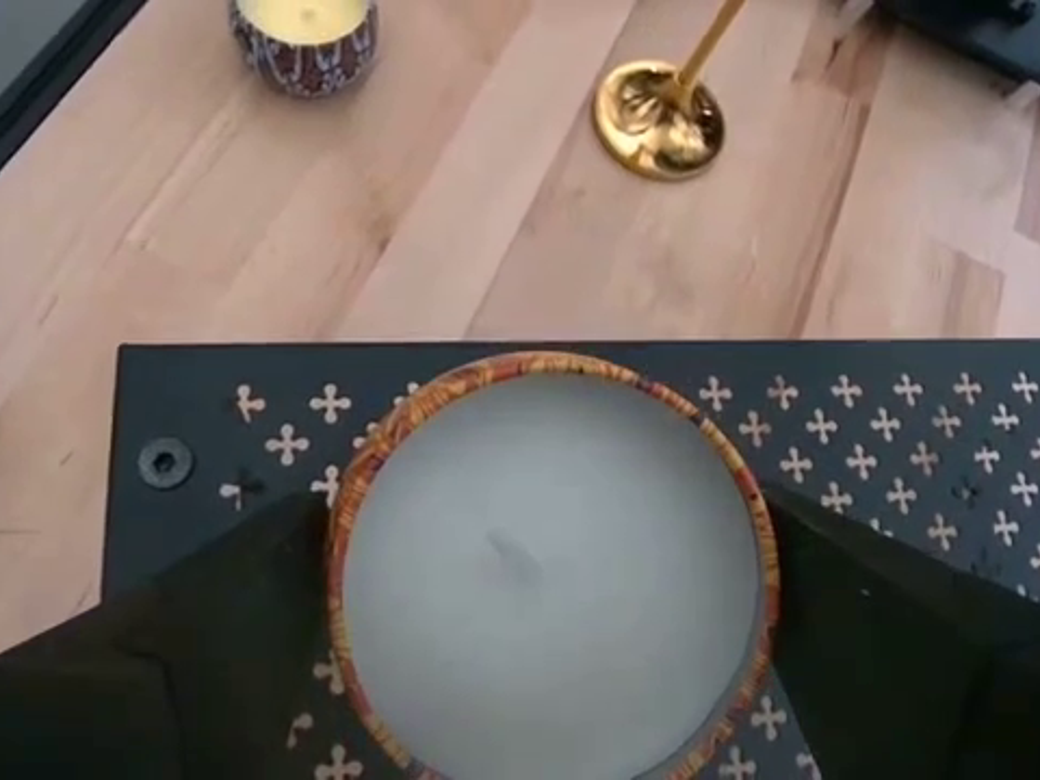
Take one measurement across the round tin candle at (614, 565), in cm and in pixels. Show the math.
Physical size: about 5.9 cm
Endpoints: (330, 565), (776, 565)
Size in pixels = 776 - 330 = 446 px
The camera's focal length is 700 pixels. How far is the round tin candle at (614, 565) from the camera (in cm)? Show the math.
Depth = focal length * physical size / size in pixels = 700 * 5.9 / 446 = 9.3 cm
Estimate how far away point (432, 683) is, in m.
0.089
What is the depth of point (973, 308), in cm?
34.3
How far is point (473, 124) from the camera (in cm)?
32.5
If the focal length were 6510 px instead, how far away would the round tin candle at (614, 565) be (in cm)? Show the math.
Depth = focal length * physical size / size in pixels = 6510 * 5.9 / 446 = 86.1 cm
